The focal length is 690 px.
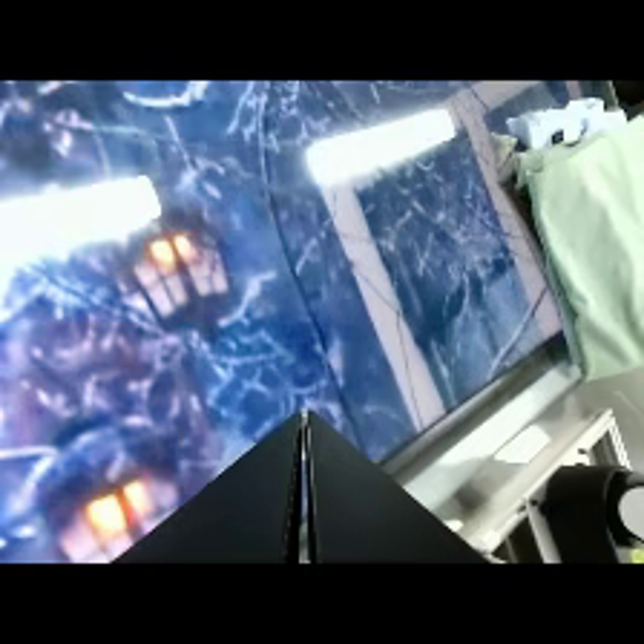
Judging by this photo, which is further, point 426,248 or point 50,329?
point 426,248

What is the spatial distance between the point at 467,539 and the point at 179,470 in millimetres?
333

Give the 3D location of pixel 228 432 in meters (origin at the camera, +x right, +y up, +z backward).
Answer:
(-0.062, -0.086, -0.596)

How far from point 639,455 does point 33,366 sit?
2.854 feet

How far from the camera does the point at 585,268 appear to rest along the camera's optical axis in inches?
34.00

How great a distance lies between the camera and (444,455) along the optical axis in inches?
29.20

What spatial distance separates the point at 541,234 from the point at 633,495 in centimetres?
33.2

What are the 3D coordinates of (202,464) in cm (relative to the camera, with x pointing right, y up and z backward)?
(-8.1, -11.0, -57.6)

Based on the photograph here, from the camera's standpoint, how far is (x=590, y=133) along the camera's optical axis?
87.4 centimetres

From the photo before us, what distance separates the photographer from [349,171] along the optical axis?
734 millimetres

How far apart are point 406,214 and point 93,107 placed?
368 mm

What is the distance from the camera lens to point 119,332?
1.791ft

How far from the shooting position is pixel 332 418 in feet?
2.202

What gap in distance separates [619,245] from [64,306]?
2.154 ft

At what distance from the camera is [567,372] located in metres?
0.909

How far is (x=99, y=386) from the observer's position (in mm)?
529

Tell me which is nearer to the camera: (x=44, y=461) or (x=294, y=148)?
(x=44, y=461)

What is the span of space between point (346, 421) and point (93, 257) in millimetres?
291

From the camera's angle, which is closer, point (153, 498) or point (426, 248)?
point (153, 498)

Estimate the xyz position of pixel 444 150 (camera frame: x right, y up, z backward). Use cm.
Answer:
(17.5, 22.2, -84.0)

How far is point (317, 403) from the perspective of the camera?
2.174ft
